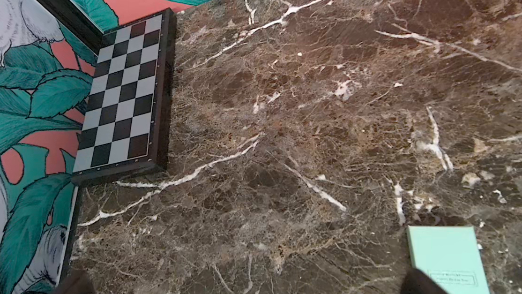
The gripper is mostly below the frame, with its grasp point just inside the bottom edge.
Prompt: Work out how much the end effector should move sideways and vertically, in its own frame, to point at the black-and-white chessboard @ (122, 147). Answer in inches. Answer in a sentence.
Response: It's 6.9 inches left and 6.5 inches down.

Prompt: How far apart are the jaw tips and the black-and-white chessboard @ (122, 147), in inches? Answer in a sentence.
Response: I estimate 15.7 inches.

